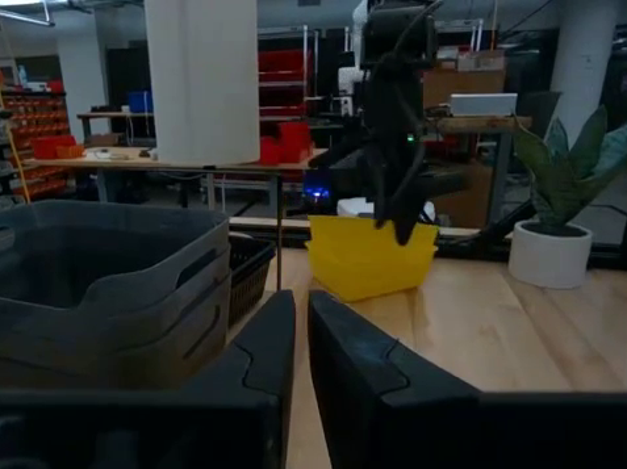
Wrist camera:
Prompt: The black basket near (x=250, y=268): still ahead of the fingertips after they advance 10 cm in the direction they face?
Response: yep

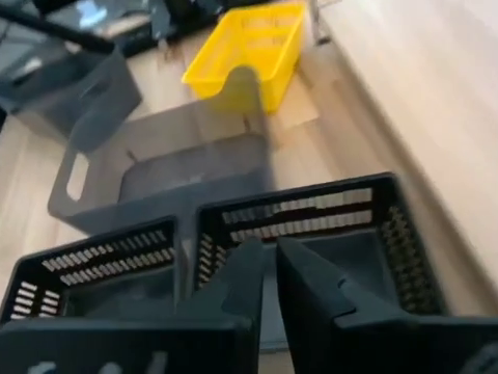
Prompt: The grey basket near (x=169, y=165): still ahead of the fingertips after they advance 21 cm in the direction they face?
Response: yep

